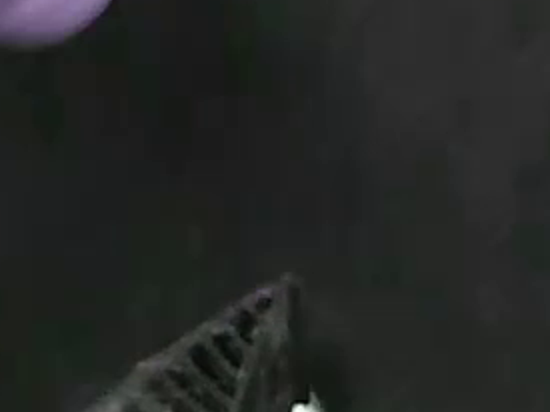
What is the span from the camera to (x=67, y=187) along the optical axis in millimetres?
239

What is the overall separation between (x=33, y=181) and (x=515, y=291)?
125mm

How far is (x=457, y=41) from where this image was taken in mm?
224

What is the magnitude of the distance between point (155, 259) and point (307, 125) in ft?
0.17

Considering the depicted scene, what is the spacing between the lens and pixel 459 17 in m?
0.22

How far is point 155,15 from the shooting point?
0.785 ft

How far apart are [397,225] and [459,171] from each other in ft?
0.07

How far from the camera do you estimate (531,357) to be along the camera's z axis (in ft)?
0.70

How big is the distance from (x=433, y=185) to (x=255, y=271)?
49 mm

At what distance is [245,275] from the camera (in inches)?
9.00

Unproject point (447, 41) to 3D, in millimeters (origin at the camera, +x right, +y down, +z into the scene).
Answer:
(43, -42, 224)

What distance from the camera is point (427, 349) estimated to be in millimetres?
218

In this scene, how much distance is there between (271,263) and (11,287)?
0.07 metres

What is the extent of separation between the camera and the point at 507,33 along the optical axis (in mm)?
221

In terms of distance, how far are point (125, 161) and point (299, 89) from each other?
0.157 feet

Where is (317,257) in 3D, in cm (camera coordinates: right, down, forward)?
(1.0, 1.3, 22.6)

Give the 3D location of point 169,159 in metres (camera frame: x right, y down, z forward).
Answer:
(-0.027, -0.012, 0.235)

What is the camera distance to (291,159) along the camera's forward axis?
229 millimetres
